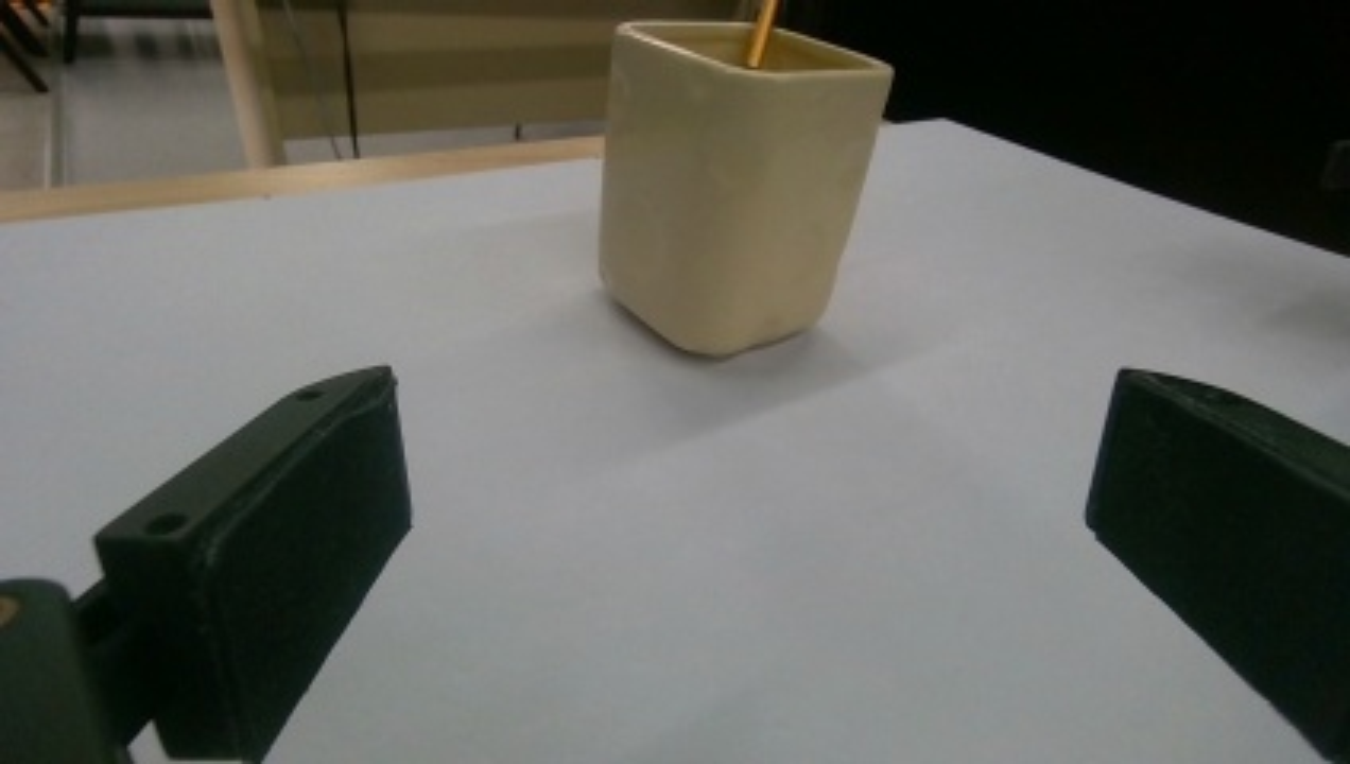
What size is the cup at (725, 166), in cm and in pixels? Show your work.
Real size ≈ 10.3 cm
Endpoints: (681, 345), (750, 70)
Size in pixels = √((750 − 681)² + (345 − 70)²) = 284 px
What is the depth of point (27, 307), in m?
0.260
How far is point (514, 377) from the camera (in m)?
0.260
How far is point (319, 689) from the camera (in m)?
0.156
